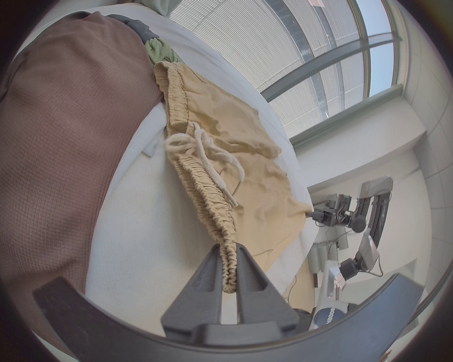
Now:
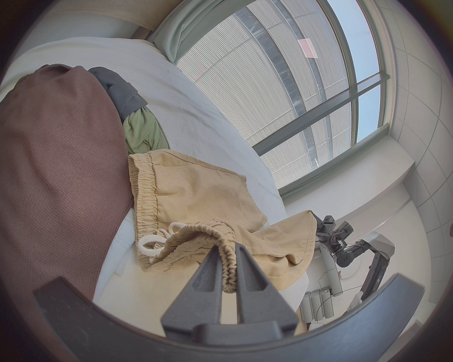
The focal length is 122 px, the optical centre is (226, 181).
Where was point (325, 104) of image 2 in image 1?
[335, 50]
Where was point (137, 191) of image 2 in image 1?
[168, 84]
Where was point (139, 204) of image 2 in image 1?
[170, 93]
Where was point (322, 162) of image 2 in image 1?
[333, 113]
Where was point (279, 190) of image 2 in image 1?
[289, 139]
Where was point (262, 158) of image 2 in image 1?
[271, 105]
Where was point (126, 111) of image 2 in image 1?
[145, 37]
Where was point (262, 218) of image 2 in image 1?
[276, 147]
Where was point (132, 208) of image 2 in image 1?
[162, 101]
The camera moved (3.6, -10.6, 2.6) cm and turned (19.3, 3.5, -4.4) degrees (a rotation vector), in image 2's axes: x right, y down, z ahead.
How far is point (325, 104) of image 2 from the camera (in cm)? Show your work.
Same point in image 1: (335, 50)
Lens distortion: too large to triangulate
Depth by eye ≈ 103.5 cm
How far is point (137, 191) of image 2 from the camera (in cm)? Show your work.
Same point in image 1: (168, 84)
Lens distortion: too large to triangulate
Depth by eye ≈ 14.3 cm
